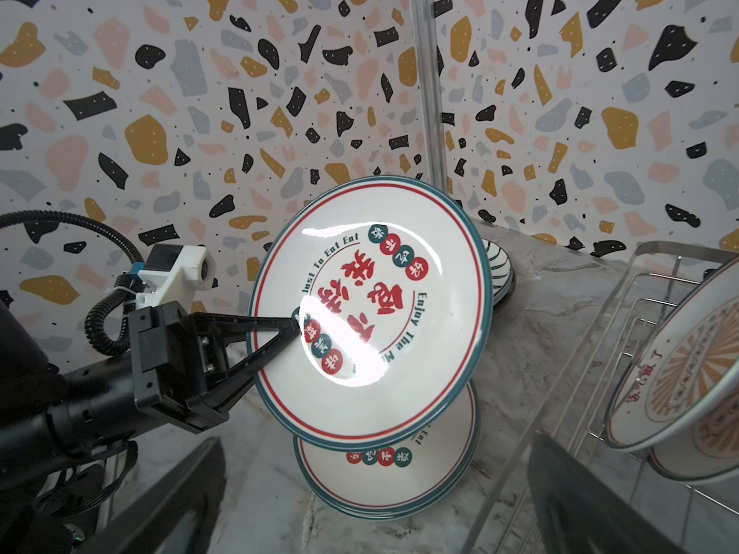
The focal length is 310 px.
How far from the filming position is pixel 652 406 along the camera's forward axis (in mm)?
250

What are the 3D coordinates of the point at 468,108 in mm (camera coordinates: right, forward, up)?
(204, 632, 327)

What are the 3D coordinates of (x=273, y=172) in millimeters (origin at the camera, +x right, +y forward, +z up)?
(-182, 591, 186)

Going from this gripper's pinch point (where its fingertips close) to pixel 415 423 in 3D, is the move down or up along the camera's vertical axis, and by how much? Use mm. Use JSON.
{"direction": "down", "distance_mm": 35}

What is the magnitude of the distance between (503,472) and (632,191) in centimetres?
43.1

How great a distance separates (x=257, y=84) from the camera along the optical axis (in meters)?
0.53

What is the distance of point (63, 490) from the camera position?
350mm

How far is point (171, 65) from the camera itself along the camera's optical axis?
47.3cm

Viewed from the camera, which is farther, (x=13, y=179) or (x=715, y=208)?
(x=13, y=179)

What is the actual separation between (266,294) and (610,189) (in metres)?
0.53

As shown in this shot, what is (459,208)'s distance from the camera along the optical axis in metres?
0.22

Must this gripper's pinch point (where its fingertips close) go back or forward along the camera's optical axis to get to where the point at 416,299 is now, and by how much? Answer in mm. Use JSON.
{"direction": "forward", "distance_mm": 134}

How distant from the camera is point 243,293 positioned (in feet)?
2.08

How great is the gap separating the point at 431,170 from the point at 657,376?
23.52 inches

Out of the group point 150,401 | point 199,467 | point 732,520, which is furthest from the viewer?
point 732,520

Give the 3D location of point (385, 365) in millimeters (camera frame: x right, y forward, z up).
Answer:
(12, 224, -60)

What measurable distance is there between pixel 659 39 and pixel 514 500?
1.699 ft

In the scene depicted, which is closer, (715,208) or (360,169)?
(715,208)

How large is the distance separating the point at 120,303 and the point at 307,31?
52.1cm

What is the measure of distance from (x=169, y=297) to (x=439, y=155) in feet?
2.13

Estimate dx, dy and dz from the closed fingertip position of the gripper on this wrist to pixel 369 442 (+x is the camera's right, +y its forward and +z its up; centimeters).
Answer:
(-0.1, 10.5, -4.9)

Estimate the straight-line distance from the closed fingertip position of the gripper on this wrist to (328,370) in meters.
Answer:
0.15

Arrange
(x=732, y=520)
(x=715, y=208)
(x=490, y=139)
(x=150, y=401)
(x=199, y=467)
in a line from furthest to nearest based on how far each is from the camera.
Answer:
(x=490, y=139) > (x=715, y=208) > (x=732, y=520) > (x=150, y=401) > (x=199, y=467)

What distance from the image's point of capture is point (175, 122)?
0.50 m

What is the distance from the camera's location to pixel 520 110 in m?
0.55

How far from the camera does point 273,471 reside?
33.7 cm

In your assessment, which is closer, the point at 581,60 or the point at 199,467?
the point at 199,467
